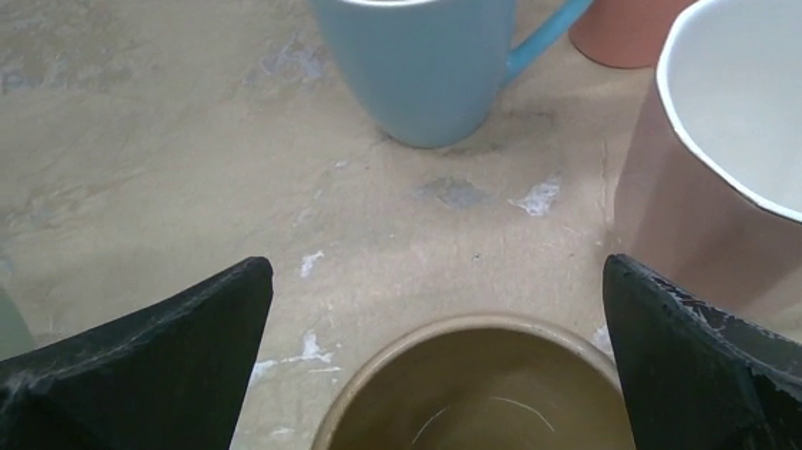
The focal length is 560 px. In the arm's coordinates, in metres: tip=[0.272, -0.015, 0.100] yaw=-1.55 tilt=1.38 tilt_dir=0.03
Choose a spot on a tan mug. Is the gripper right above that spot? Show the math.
Tan mug: pixel (474, 429)
Where the gripper would land: (461, 352)
Gap right in the image ≈ 0.005 m
Gap up in the image ≈ -0.031 m
Image right, in the arm's axes = (cos(yaw), sin(yaw)) = (cos(-1.55), sin(-1.55)) = (0.021, -1.000)
Image up, in the arm's axes = (-sin(yaw), cos(yaw)) = (1.000, 0.021)
Move = gap right · image right + gap up · image up = 0.005 · (0.021, -1.000) + (-0.031) · (1.000, 0.021) = (-0.031, -0.006) m
Target = tip + move = (0.272, -0.015) + (-0.031, -0.006) = (0.241, -0.021) m
Distance to move = √((-0.031)² + (-0.006)²) = 0.032 m
Lined up (within 0.02 m)? 0.032 ≥ 0.02, so no
